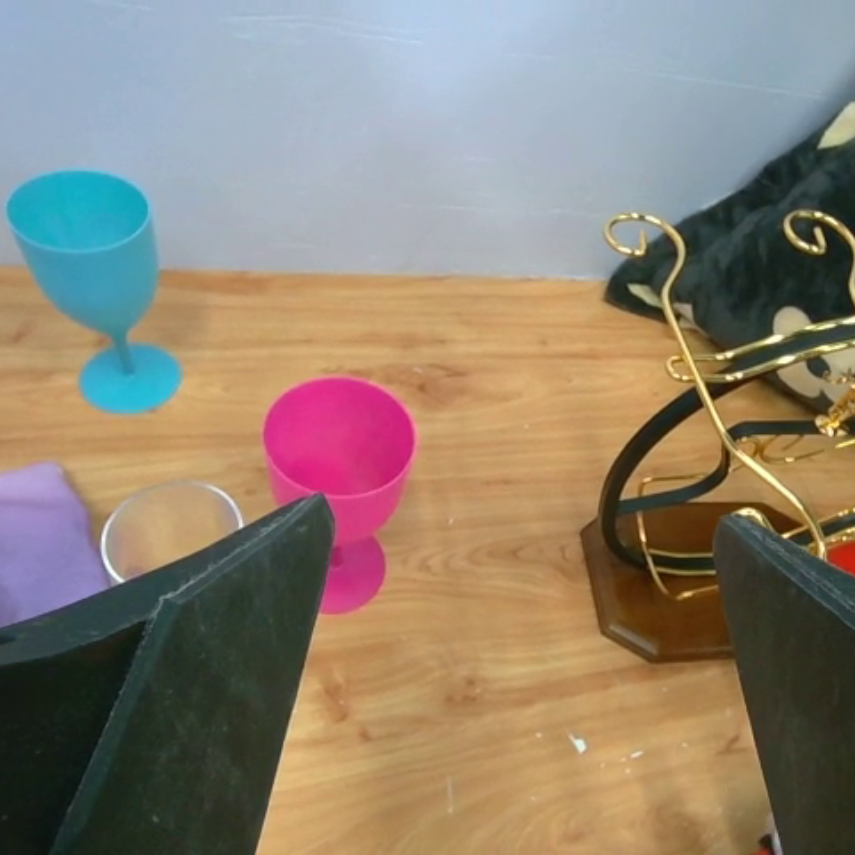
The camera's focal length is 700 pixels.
From the fingertips, how far forward (along the gripper axis) is the purple cloth seen at (18, 553)?
[A] 5.8 centimetres
[B] 13.0 centimetres
[C] 3.9 centimetres
[D] 8.7 centimetres
Answer: B
What lateral offset do the fingertips have to make up to be aligned with the purple cloth seen at (18, 553)?
[A] left: 31.6 centimetres
[B] right: 31.6 centimetres
Answer: A
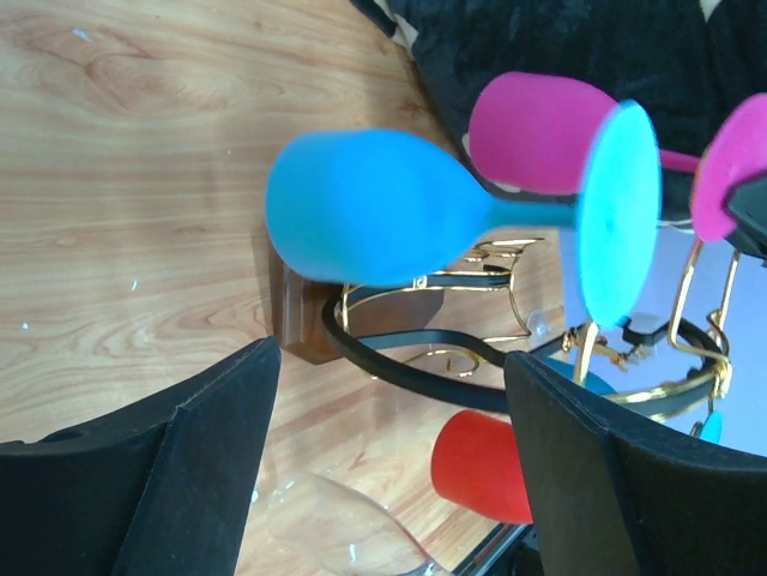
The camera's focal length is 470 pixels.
From the fingertips, how far forward (along the gripper axis) is the black flowered blanket seen at (688, 59)?
[A] 67.5 centimetres
[B] 46.7 centimetres
[C] 32.3 centimetres
Answer: C
What lateral offset do the fingertips have to make up to be aligned with the black flowered blanket seen at (688, 59)?
[A] right: 24.4 centimetres
[B] left: 24.4 centimetres
Answer: A
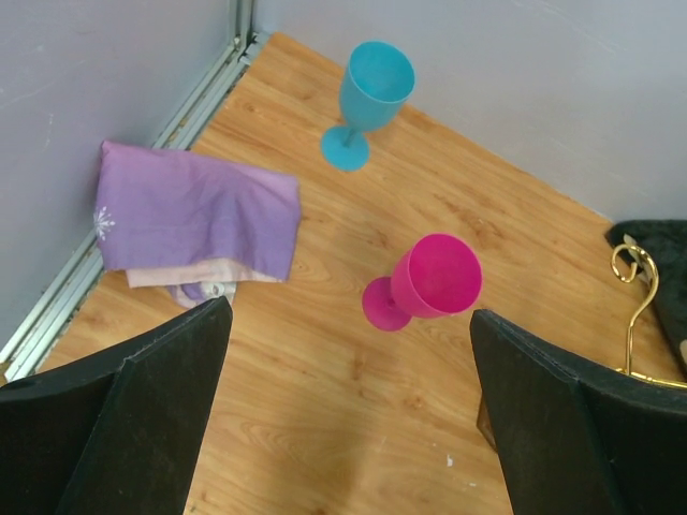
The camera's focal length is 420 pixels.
From the fingertips, how far forward (along the gripper axis) is the purple cloth seen at (173, 208)?
[A] 16.2 centimetres
[B] 27.3 centimetres
Answer: B
What lateral offset do the fingertips have to make up to be aligned with the purple cloth seen at (173, 208)?
[A] left: 21.1 centimetres
[B] right: 21.1 centimetres
Answer: A
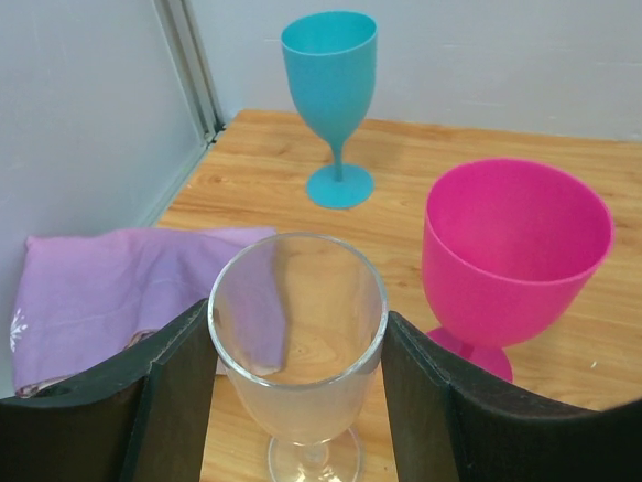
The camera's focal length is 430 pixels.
From the fingertips, how far forward (along the gripper axis) is the purple cloth seen at (94, 293)?
[A] 12.8 centimetres
[B] 27.3 centimetres
Answer: A
What lateral offset do the fingertips have to make up to be aligned with the purple cloth seen at (94, 293)?
[A] right: 17.9 centimetres
[B] left: 17.9 centimetres
Answer: B
